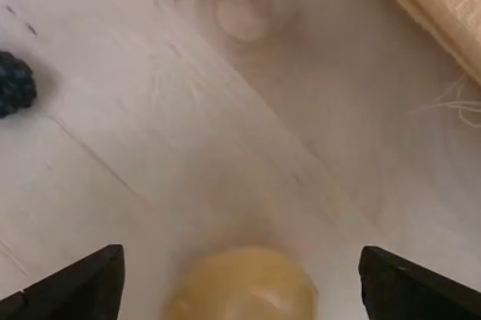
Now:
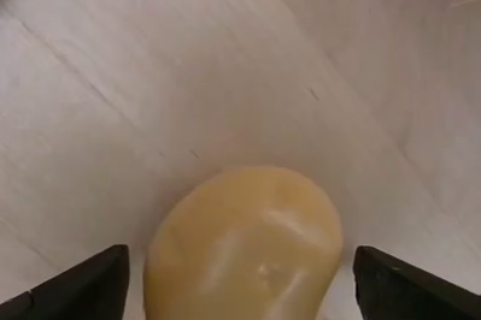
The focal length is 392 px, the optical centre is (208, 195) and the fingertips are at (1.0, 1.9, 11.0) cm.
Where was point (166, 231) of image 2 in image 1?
[176, 300]
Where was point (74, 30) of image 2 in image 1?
[100, 129]
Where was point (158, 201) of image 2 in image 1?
[169, 269]
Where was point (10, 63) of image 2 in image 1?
[48, 156]
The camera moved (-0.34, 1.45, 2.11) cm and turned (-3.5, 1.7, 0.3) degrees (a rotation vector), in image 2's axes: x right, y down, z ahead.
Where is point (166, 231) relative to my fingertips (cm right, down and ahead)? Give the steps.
Match in image 1: (176, 300)
Lens distortion: small
Without the rotation = (176, 300) rotated by (3.5, -1.7, -0.3) degrees = (165, 275)
Disparity in y = 275 - 231 = 44 px
Pixels from centre = 275 - 195 = 80 px
Depth = (focal length × move down - pixels from centre × move ahead) / disparity = (392 × 1.45 - 80 × 2.11) / 44 = (568.4 - 168.8) / 44 = 399.6 / 44 = 9.1 cm
Right of the camera = (x - centre x) × depth / focal length = (166 - 208) × 9.1 / 392 = -1.0 cm
Down from the camera = (y - centre y) × depth / focal length = (231 - 195) × 9.1 / 392 = 0.8 cm
Offset = (right, down, depth) - fingertips = (-1.0, 0.8, 9.1) - (1.0, 1.9, 11.0) = (-2.0, -1.1, -1.9) cm
Between the fingers? maybe
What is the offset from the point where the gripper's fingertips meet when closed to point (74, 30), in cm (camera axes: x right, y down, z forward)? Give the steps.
Match in image 1: (100, 129)
Lens distortion: small
Without the rotation = (100, 129) rotated by (3.5, -1.7, -0.3) degrees = (86, 104)
Disparity in y = 104 - 30 = 74 px
Pixels from centre = 104 - 195 = -91 px
Depth = (focal length × move down - pixels from centre × move ahead) / disparity = (392 × 1.45 - (-91) × 2.11) / 74 = (568.4 - (-192.01)) / 74 = 760.41 / 74 = 10.3 cm
Right of the camera = (x - centre x) × depth / focal length = (74 - 208) × 10.3 / 392 = -3.5 cm
Down from the camera = (y - centre y) × depth / focal length = (30 - 195) × 10.3 / 392 = -4.3 cm
Offset = (right, down, depth) - fingertips = (-3.5, -4.3, 10.3) - (1.0, 1.9, 11.0) = (-4.5, -6.2, -0.7) cm
Between the fingers? no
